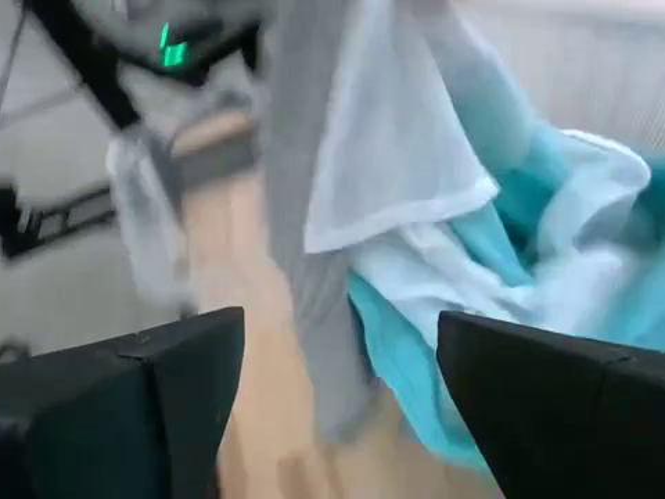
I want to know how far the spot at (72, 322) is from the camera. Roughly 166.5cm from the viewpoint.
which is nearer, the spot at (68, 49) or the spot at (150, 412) The spot at (150, 412) sits closer.
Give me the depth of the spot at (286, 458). 41.6cm or so.
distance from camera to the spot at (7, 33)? That's 350.3cm.
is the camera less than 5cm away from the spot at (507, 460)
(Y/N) N
